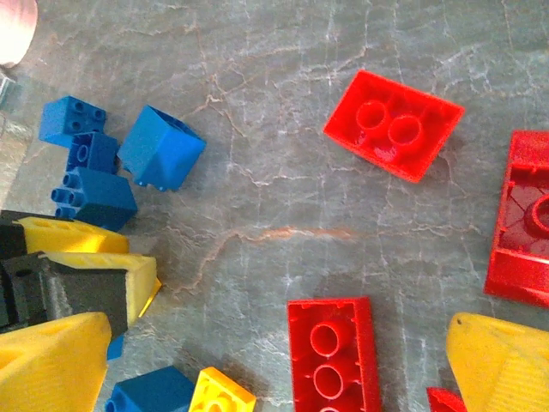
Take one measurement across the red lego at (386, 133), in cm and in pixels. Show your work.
Physical size ≈ 3.3 cm
Edges: (372, 161), (410, 89)
Size in the image = √((410 − 372)² + (161 − 89)²) = 81 px
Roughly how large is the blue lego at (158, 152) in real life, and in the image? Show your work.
Physical size ≈ 4.3 cm
Edges: (128, 135), (189, 170)
Size in the image = √((189 − 128)² + (170 − 135)²) = 70 px
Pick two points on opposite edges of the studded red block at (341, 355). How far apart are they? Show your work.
Physical size ≈ 3.5 cm
Edges: (291, 359), (374, 353)
Size in the image = √((374 − 291)² + (359 − 353)²) = 83 px
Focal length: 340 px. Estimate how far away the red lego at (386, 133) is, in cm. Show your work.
Depth = focal length × physical size / size in the image = 340 × 3.3 / 81 = 13.9 cm
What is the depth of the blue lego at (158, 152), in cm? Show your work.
Depth = focal length × physical size / size in the image = 340 × 4.3 / 70 = 20.9 cm
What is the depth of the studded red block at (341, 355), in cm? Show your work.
Depth = focal length × physical size / size in the image = 340 × 3.5 / 83 = 14.3 cm
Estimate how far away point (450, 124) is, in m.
0.124
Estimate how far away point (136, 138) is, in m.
0.206
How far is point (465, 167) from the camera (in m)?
0.140
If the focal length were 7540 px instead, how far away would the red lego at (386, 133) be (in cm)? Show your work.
Depth = focal length × physical size / size in the image = 7540 × 3.3 / 81 = 307.2 cm
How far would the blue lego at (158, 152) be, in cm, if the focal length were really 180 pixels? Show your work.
Depth = focal length × physical size / size in the image = 180 × 4.3 / 70 = 11.1 cm
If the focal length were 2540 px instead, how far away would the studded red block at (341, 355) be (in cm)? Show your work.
Depth = focal length × physical size / size in the image = 2540 × 3.5 / 83 = 107.1 cm
